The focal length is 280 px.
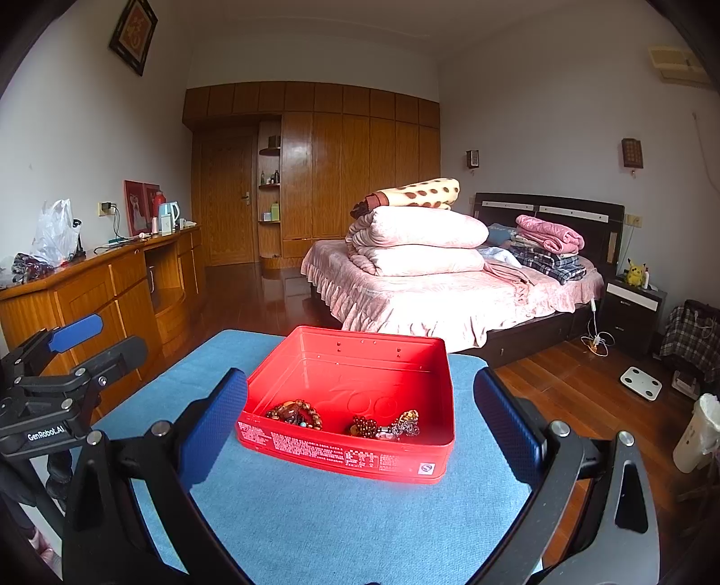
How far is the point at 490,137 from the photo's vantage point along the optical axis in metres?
2.69

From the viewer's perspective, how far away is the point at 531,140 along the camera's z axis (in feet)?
7.08

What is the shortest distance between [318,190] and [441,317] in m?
2.81

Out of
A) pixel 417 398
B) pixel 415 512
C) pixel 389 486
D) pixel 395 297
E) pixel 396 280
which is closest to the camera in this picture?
pixel 415 512

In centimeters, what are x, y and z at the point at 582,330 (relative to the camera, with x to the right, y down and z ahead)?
(164.6, 26.0, 155.7)

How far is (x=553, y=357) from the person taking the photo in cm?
137.2

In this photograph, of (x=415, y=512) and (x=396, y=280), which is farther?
(x=396, y=280)

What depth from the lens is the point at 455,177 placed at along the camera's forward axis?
136.45 inches

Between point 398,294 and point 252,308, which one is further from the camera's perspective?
point 252,308

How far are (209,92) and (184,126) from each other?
0.56 meters

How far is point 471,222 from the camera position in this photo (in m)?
1.33

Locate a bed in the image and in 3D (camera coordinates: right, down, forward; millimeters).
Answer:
(450,288), at (385, -29, 1147)

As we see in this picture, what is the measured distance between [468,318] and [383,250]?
19.16 inches

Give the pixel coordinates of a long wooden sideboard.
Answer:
(104, 284)

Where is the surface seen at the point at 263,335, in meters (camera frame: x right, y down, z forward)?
(-0.215, 0.087, 0.579)

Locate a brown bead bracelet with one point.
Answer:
(295,413)

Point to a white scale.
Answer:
[641,383]

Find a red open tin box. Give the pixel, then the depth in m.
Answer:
[342,452], 0.246 m

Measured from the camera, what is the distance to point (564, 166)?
185.9 centimetres

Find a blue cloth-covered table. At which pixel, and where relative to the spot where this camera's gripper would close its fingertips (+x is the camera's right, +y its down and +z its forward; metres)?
(315, 518), offset (-0.045, 0.179, 0.072)

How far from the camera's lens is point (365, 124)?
3.24 m

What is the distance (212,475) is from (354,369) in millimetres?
293

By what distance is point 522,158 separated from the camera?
2335mm
